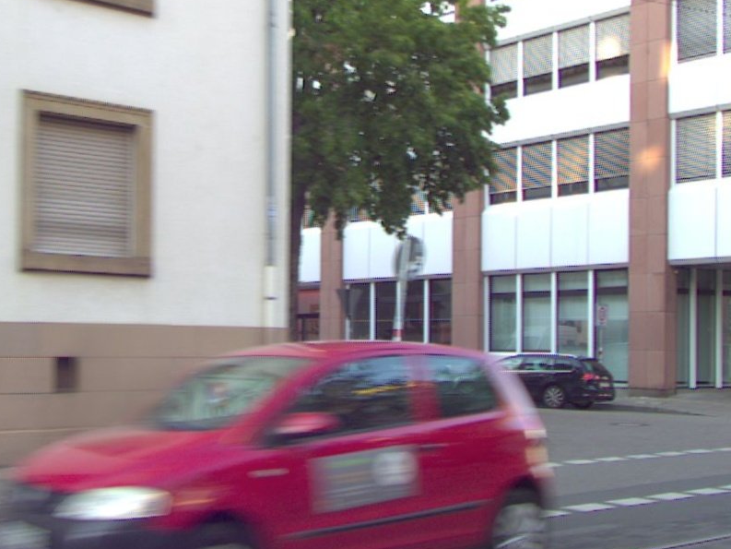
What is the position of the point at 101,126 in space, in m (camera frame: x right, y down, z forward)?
(-3.30, -1.80, 11.13)

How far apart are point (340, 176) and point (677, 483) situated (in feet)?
28.7

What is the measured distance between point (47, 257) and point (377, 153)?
352 inches

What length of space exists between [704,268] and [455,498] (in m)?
27.0

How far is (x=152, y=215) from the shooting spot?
11.4 m

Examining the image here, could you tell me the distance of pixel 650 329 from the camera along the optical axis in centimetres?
2866

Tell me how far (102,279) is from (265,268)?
2.41 meters

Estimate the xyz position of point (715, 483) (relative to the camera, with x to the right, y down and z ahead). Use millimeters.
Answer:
(3669, 2189, 10634)

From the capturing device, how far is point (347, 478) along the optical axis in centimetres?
529

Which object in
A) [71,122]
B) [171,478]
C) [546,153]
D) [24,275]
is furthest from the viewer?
[546,153]

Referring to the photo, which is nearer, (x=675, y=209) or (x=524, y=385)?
(x=524, y=385)

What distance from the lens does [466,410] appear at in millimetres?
6139

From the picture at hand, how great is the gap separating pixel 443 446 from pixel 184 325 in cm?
644

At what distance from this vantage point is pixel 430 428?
5.85m

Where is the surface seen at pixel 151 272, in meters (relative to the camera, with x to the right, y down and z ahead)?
(-2.71, -0.04, 11.32)

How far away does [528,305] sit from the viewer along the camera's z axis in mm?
31817

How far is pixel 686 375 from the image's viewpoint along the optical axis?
3007 centimetres

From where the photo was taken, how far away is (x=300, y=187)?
20.3 m

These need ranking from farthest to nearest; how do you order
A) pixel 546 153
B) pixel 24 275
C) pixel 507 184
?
pixel 507 184 > pixel 546 153 > pixel 24 275

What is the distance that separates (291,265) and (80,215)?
9.51 metres

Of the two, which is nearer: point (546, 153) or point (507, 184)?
point (546, 153)

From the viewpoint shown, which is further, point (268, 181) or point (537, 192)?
point (537, 192)

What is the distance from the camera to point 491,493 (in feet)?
19.8
